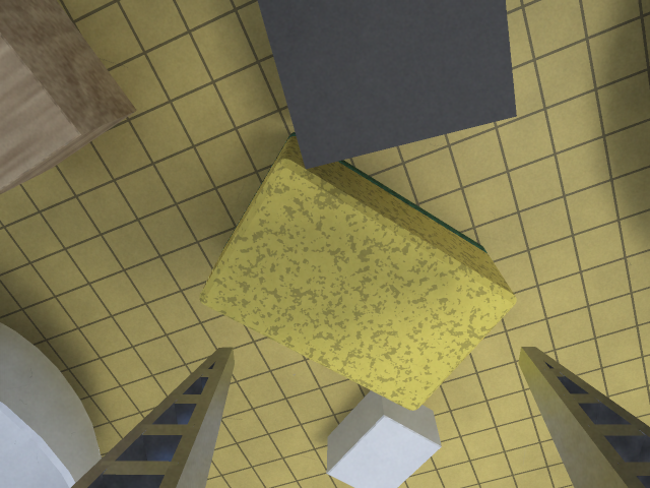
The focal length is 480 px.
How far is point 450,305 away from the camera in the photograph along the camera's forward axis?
0.503 feet

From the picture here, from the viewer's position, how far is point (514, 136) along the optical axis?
0.170 metres

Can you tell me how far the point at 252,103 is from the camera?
0.550ft

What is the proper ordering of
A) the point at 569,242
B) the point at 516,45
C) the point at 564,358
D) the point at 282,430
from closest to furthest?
the point at 516,45 → the point at 569,242 → the point at 564,358 → the point at 282,430

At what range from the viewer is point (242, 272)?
15.0 centimetres

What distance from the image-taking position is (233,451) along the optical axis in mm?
237

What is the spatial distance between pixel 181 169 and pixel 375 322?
90 millimetres

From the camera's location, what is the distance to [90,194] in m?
0.183

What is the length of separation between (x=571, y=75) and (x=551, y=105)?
0.011m

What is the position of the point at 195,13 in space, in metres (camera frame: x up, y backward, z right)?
(0.074, -0.156, -0.042)

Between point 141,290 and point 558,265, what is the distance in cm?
16.9

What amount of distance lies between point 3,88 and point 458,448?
0.754ft

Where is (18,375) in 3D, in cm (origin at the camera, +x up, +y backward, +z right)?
(-4.3, -15.8, -10.0)

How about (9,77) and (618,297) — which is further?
(618,297)

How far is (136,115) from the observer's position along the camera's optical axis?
17.0 cm

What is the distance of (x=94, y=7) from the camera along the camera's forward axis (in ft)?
0.513

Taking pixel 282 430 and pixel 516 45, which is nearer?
pixel 516 45
